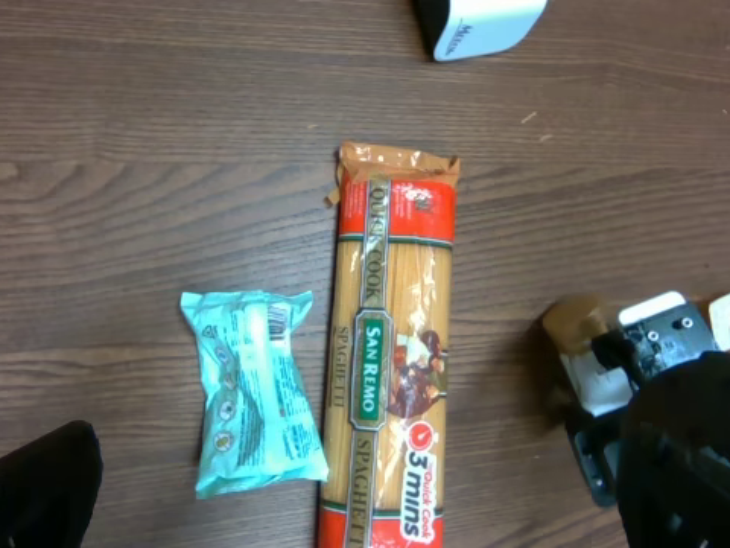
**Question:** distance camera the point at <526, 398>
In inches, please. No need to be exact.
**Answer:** From where the picture was taken, the point at <526, 398> is about 16 inches away.

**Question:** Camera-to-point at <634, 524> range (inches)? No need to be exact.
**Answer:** The depth of the point at <634, 524> is 3 inches.

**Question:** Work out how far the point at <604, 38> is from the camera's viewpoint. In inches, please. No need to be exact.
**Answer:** The point at <604, 38> appears at a camera distance of 19 inches.

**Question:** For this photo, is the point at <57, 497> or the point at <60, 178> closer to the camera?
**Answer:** Out of the point at <57, 497> and the point at <60, 178>, closest to the camera is the point at <57, 497>.

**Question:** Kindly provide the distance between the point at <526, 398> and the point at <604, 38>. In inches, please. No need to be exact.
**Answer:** The distance of the point at <526, 398> from the point at <604, 38> is about 14 inches.

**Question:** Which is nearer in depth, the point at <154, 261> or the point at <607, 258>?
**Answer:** Of the point at <154, 261> and the point at <607, 258>, the camera is closer to the point at <154, 261>.

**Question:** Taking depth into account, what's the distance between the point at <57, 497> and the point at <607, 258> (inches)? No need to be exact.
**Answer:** Measured in 3D, the distance from the point at <57, 497> to the point at <607, 258> is 18 inches.

